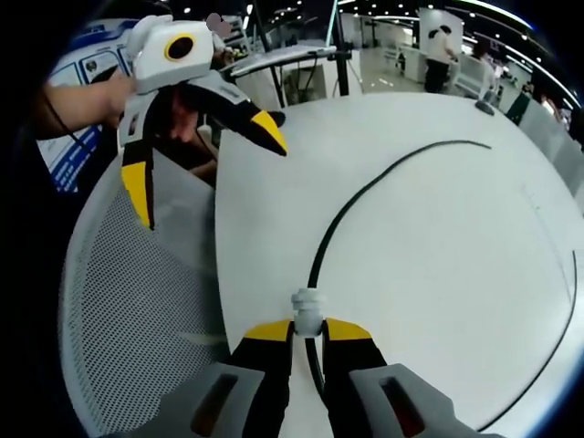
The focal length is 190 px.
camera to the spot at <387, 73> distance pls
2752 mm
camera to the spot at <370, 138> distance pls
312 mm
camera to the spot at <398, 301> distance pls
165 mm
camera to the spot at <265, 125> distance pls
158 mm
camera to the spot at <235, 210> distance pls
263 mm
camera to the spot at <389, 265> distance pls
187 mm
